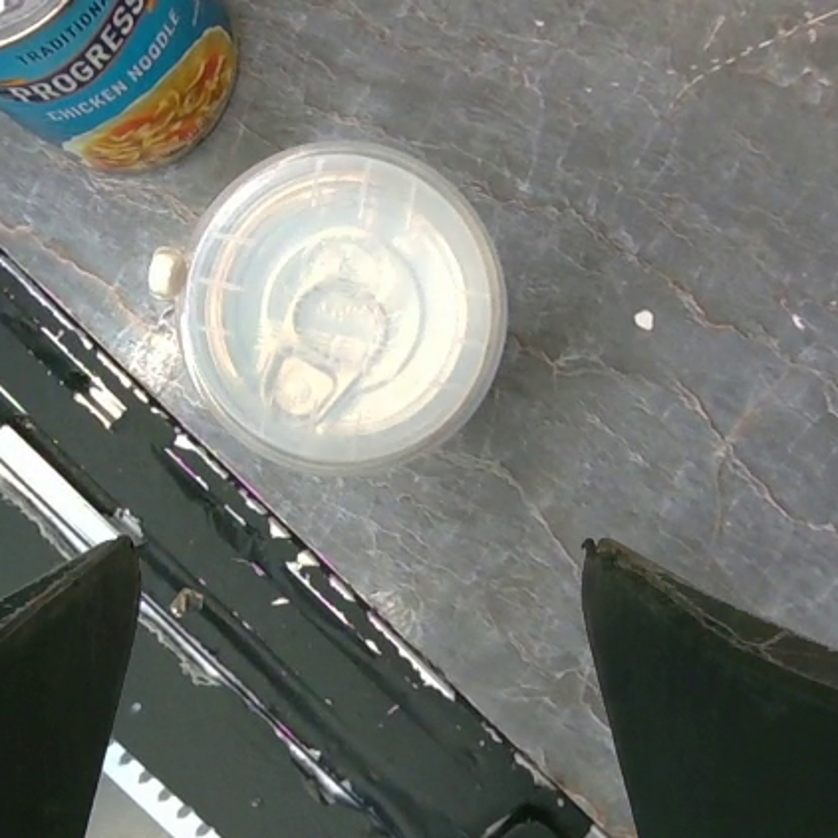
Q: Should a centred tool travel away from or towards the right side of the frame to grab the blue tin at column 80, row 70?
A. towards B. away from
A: B.
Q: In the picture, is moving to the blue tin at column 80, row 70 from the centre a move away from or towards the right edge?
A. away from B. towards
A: A.
